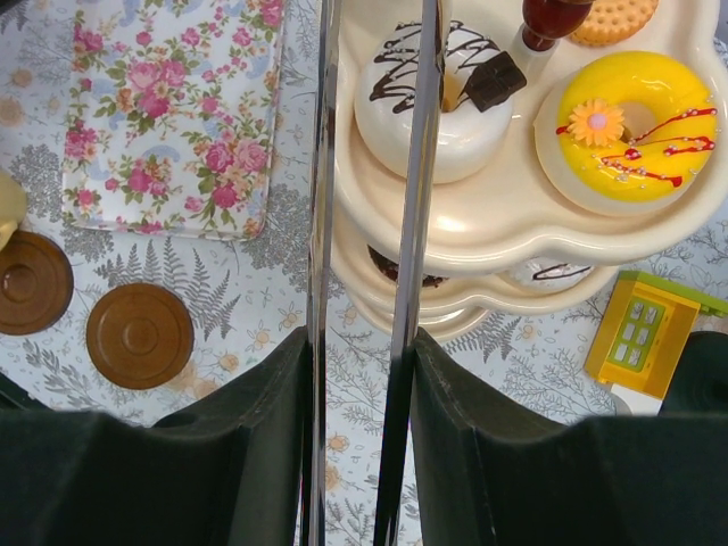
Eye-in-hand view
Input: To centre the floral tray near (175, 85) by trimming the frame, which side should I trim, right or left?
Output: Right
Input: Of the right or left border of the picture, which does the round brown saucer near (140, 332) sit nearer to?
Output: Left
Input: Suppose the image is mirrored across its horizontal midline. Is the floral tray near (175, 85) then left or right of centre?
Output: Left
